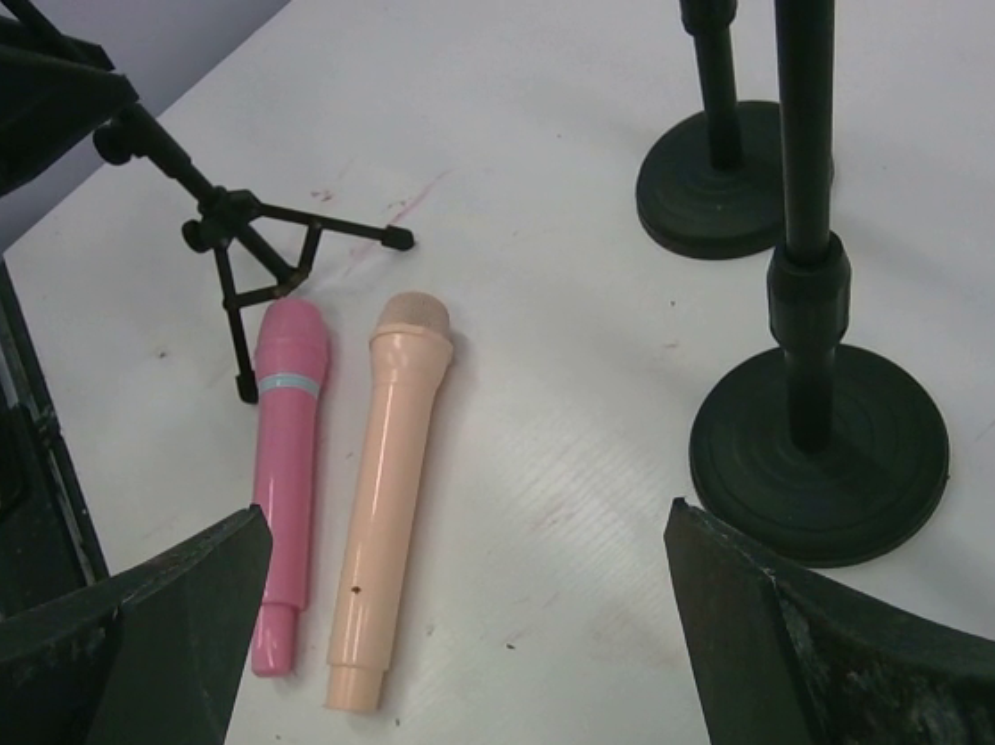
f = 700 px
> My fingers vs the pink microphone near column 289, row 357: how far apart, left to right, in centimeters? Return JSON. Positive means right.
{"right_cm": -12}
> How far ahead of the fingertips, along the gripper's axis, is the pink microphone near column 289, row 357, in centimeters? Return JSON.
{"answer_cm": 24}
